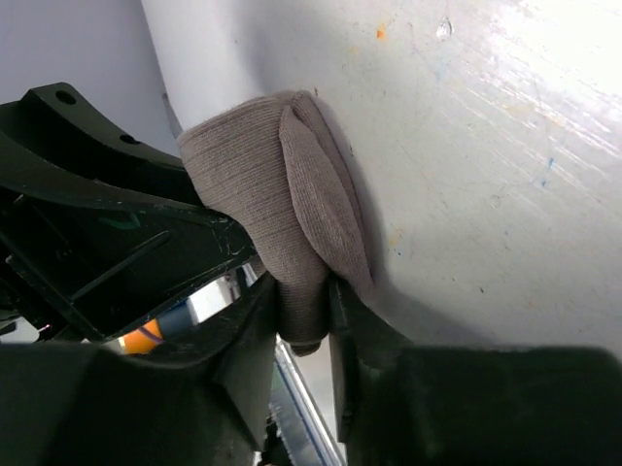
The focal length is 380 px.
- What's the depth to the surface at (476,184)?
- 3.1 inches.
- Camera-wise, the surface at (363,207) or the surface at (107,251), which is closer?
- The surface at (363,207).
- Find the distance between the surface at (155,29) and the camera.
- 18.4 inches.
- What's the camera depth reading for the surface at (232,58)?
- 8.0 inches.
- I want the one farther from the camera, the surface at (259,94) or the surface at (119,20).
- The surface at (119,20).
